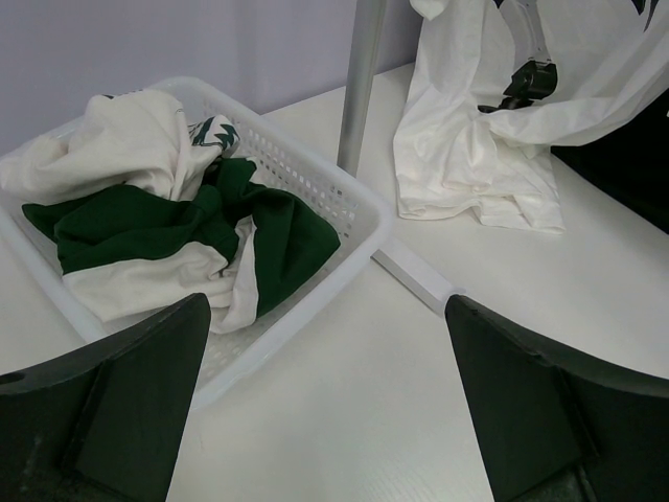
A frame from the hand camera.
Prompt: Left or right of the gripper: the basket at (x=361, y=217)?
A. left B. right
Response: B

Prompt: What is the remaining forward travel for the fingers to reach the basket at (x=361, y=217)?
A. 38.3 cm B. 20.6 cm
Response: B

